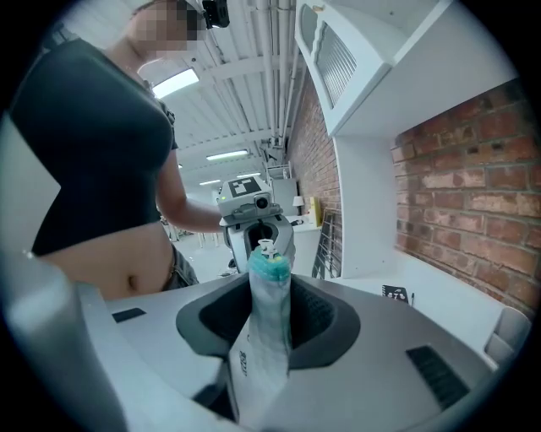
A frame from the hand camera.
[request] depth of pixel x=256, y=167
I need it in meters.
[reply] 3.685m
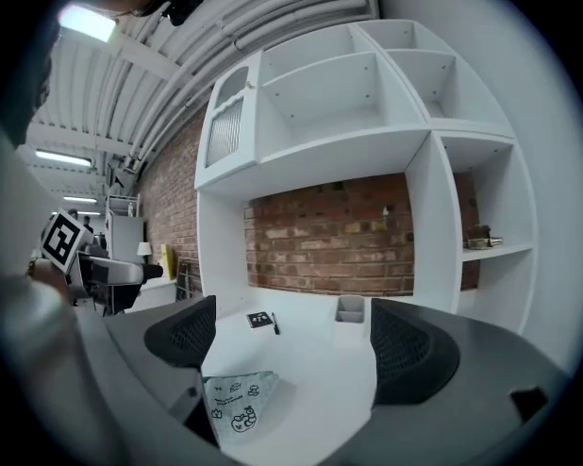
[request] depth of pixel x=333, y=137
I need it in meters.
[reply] 0.261m
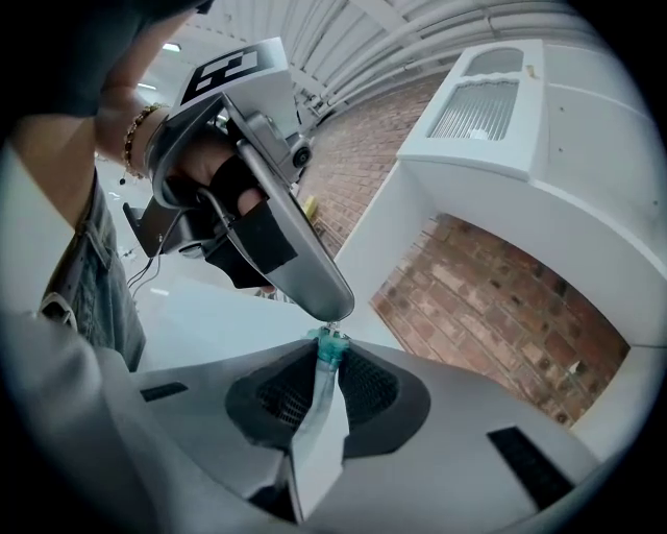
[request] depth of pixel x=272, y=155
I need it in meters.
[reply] 0.097m
